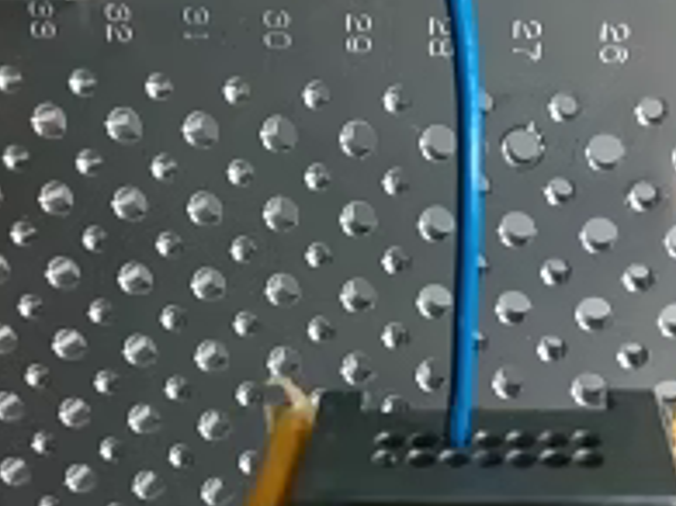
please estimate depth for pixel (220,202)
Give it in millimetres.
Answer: 271 millimeters.
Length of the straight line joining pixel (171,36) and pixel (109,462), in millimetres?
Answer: 119 millimeters.
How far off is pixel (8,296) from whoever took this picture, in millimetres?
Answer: 294 millimeters.
